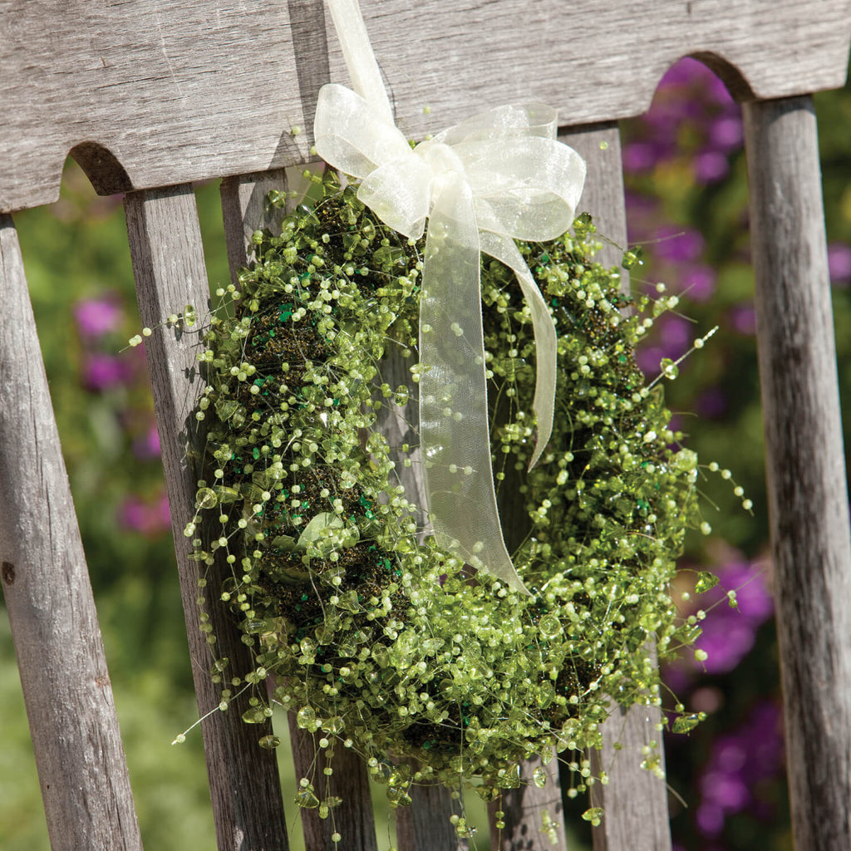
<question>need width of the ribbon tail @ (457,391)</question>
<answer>Something like 2.8 centimeters.</answer>
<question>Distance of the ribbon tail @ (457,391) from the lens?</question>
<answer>The depth is 64.5 centimeters.</answer>
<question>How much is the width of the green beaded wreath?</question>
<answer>22.5 centimeters wide.</answer>
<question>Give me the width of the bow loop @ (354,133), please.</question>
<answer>Close to 4.0 centimeters.</answer>
